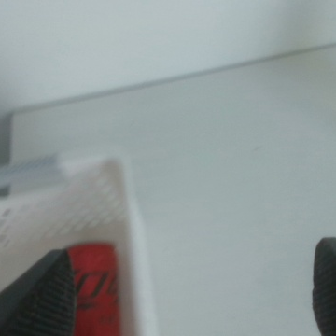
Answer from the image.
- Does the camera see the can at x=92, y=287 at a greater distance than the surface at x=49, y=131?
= no
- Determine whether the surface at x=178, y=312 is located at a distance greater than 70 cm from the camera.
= no
